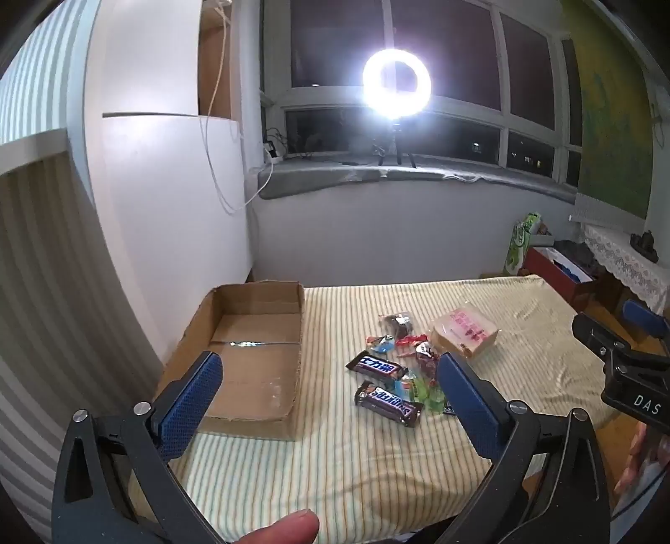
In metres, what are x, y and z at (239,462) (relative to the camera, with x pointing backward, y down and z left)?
(-0.217, 0.202, 0.099)

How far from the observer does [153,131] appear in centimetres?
28.5

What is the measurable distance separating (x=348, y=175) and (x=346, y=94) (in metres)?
0.854

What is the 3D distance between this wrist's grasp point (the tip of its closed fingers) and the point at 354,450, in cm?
18.6

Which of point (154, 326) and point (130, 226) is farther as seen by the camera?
point (154, 326)

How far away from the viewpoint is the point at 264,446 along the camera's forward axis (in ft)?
0.781

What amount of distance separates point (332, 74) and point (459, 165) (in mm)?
903

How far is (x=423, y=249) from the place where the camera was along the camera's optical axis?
0.946 m

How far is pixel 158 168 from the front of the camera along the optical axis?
32.1 cm

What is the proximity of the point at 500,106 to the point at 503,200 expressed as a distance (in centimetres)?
110.5

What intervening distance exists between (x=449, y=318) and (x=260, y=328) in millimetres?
305

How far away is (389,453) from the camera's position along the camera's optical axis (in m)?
0.227

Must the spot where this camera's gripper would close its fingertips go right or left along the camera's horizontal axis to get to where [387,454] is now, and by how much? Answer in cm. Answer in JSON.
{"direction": "right", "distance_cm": 6.2}

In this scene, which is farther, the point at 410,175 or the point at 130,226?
the point at 410,175

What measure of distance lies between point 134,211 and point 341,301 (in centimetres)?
38.0

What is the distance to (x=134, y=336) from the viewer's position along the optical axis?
0.286 m

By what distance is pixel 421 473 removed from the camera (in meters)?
0.200

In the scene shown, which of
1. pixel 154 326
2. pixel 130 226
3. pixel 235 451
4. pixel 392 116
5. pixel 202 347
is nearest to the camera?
pixel 235 451

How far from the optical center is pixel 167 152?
1.112 ft

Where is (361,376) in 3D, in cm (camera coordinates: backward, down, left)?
(-32.8, 13.3, -4.2)

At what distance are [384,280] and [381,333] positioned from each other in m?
0.629

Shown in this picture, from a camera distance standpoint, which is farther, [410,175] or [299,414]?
[410,175]

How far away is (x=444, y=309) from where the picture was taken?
0.443 meters

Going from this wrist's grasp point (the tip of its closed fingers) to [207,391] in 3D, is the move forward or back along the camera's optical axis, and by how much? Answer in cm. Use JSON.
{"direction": "back", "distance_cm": 4.6}

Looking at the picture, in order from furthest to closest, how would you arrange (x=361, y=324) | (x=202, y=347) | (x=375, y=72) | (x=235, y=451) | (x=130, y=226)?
1. (x=375, y=72)
2. (x=361, y=324)
3. (x=202, y=347)
4. (x=130, y=226)
5. (x=235, y=451)

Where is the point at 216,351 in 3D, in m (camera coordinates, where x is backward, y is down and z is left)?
(-0.367, 0.115, 0.178)

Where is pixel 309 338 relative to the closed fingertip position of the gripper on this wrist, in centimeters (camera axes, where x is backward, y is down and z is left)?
(-26.8, 6.0, 3.2)
